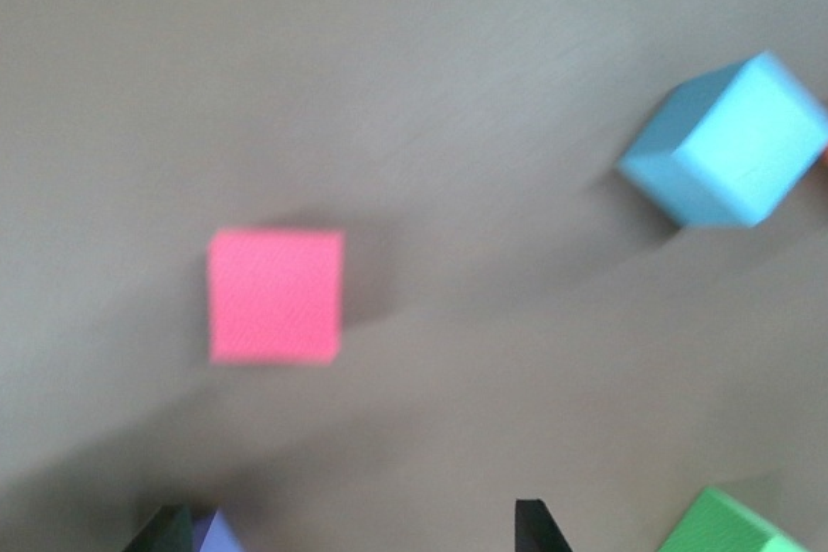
Is a small rightward camera yaw a good way to centre the light blue block @ [737, 132]?
yes

If a cursor moved straight across the picture from left to right, would it pass the red block @ [275, 280] before the green cube @ [722, 551]?
yes

From the camera's view, a person staring at the light blue block @ [737, 132] hears 'look at the red block @ [275, 280]'. Which way do they turn, right or left?
left

